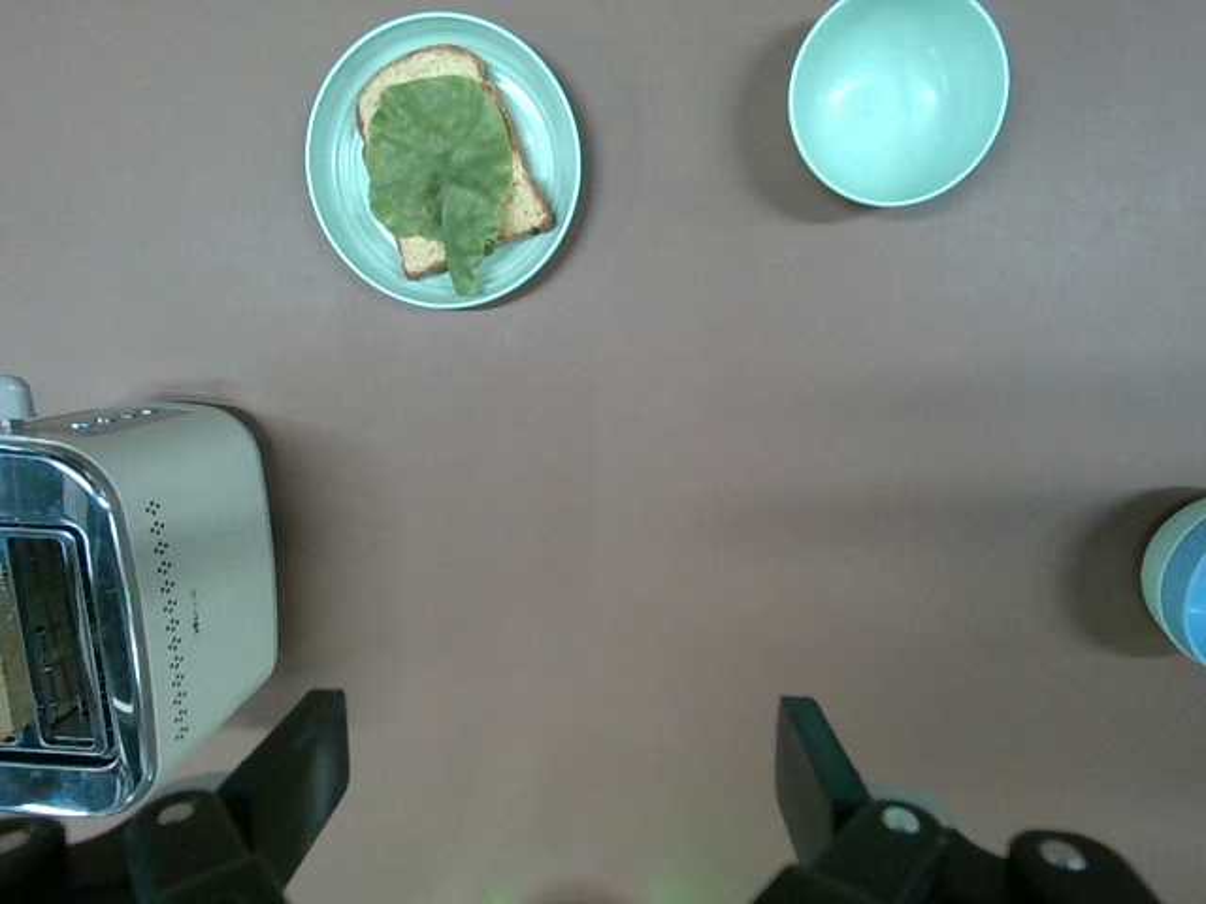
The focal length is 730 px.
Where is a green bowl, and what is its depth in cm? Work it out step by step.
Pixel: (897, 95)
Endpoints: (788, 103), (1007, 103)
Size in the image = 1007 - 788 = 219 px
Actual size ≈ 13.3 cm
Depth = focal length × actual size / size in the image = 730 × 13.3 / 219 = 44.3 cm
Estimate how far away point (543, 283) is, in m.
0.547
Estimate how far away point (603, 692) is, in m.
0.615
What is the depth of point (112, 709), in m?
0.453
